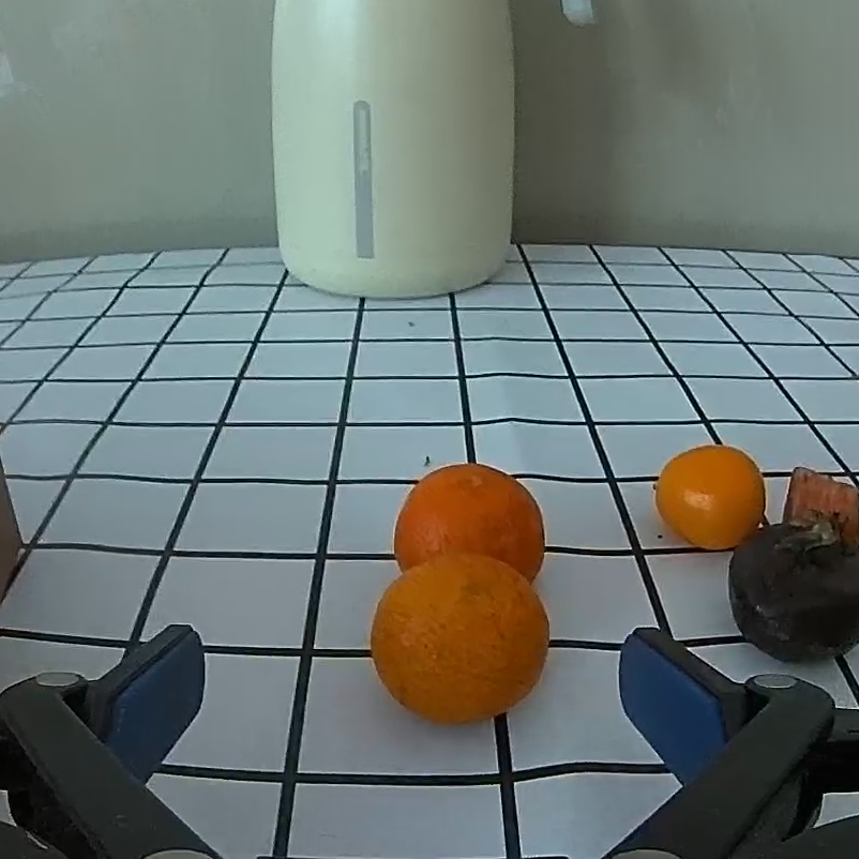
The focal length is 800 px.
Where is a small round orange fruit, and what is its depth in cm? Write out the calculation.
Location: (457, 627)
Edge pixels: (379, 675), (540, 602)
Size in the image = √((540 − 379)² + (675 − 602)²) = 177 px
Physical size ≈ 3.8 cm
Depth = focal length × physical size / size in the image = 800 × 3.8 / 177 = 17.2 cm
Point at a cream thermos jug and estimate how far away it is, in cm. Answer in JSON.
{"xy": [392, 51], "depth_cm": 35.0}
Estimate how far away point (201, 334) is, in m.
0.375
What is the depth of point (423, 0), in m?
0.341
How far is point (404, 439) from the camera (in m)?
0.290
